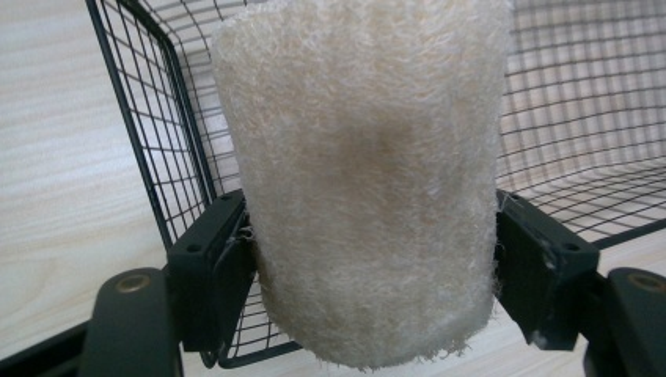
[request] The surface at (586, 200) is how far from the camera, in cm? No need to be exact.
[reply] about 25cm
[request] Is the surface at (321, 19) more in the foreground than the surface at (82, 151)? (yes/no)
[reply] yes
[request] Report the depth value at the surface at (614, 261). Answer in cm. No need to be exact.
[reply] about 25cm
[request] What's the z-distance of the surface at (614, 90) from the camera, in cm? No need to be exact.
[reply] about 24cm
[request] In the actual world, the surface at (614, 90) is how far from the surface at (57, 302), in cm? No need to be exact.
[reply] about 39cm
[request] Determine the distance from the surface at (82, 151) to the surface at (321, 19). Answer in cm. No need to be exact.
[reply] about 20cm
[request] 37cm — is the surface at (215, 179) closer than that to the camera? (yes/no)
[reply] yes
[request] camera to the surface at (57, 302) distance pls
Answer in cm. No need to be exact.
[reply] about 19cm
